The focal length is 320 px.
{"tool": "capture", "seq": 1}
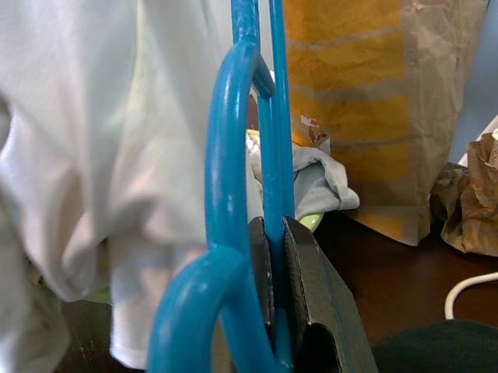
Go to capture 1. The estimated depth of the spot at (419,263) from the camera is 329 mm.
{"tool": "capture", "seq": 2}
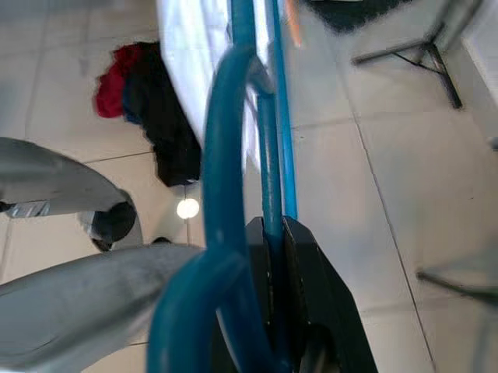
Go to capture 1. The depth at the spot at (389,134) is 317 mm.
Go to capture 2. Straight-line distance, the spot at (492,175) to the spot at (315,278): 1023 mm.
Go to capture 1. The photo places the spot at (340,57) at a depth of 293 mm.
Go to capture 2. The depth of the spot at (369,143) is 940 mm.
